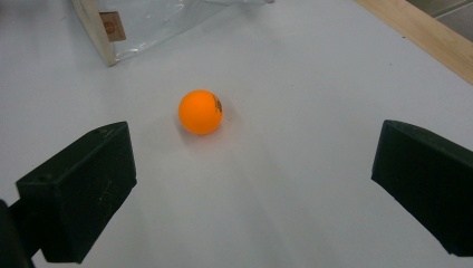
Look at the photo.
Can the hand, opened 7.8 cm, get around the orange ball? Reply YES or NO.
Answer:
YES
If I'm looking through this camera, how far away is the orange ball?
Answer:
20.7 cm
